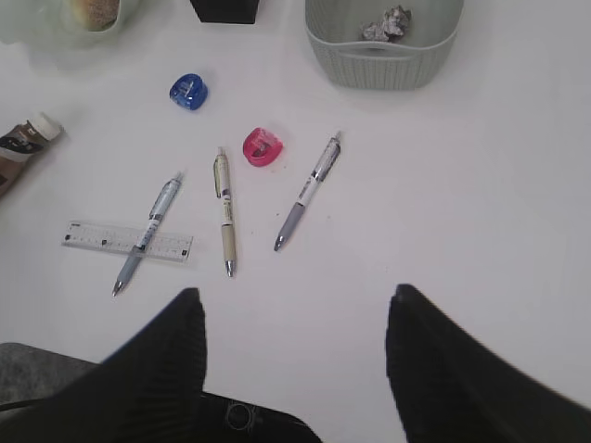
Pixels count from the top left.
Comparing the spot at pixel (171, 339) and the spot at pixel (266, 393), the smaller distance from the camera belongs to the spot at pixel (171, 339).
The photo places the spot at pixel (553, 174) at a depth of 447mm.
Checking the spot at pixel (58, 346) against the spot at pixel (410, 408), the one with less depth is the spot at pixel (410, 408).
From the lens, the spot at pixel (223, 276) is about 476mm away.
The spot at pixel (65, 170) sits 547mm from the camera.
